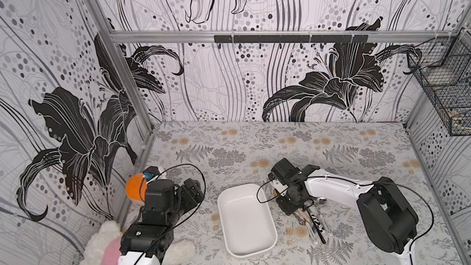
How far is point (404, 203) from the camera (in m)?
0.560
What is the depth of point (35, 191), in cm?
66.3
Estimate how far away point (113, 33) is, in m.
0.929
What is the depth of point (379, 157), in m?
1.119
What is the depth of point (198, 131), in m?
1.218
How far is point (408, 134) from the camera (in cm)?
126.4
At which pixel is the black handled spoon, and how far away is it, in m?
(322, 238), 0.900 m
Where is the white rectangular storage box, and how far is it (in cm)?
(248, 220), 94.0 cm
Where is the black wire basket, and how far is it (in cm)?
(464, 83), 91.1 cm
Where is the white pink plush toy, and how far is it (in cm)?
(104, 247), 78.5 cm
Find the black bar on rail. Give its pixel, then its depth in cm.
(218, 39), 92.3 cm
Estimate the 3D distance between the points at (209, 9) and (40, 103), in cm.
54.8
